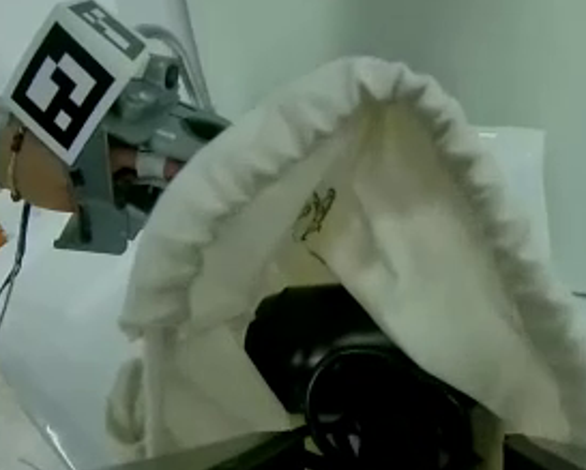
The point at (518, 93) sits 17 inches from the camera.
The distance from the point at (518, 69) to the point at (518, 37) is 2 inches.
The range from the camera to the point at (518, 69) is 16 inches.
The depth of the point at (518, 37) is 15 inches.
